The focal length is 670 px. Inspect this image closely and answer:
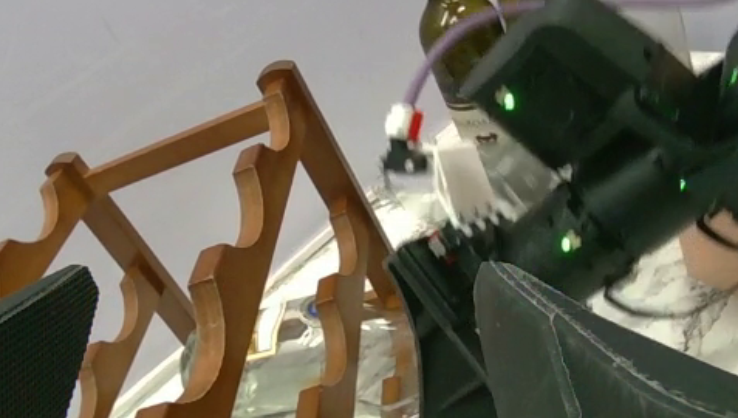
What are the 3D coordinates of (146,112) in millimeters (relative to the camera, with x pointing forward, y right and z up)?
(647, -222, 96)

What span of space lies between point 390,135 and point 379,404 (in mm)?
220

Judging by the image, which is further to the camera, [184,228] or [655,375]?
[184,228]

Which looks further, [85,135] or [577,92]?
[85,135]

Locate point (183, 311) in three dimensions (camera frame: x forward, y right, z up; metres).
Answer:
(0.625, -0.177, -0.097)

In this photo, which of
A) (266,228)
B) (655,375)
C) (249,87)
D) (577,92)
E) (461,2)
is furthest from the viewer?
(249,87)

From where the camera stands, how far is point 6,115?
1.876ft

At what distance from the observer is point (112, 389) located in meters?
0.52

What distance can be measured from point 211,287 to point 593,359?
240 mm

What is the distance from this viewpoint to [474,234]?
363 mm

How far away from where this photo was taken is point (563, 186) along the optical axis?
339 mm

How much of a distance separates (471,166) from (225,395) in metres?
0.19

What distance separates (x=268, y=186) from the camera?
39.9cm

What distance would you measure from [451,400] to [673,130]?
0.17m

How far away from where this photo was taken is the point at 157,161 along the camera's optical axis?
1.740ft

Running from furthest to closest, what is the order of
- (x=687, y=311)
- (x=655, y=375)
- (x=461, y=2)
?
(x=461, y=2)
(x=687, y=311)
(x=655, y=375)

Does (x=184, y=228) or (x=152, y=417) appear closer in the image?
(x=152, y=417)

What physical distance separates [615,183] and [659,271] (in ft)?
0.90

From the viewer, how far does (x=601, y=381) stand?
0.307 feet

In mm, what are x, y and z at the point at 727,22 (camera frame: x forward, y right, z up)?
(762, 394, 206)

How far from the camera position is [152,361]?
718 mm

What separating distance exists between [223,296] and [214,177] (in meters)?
0.42

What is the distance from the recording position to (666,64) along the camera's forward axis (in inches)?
11.58
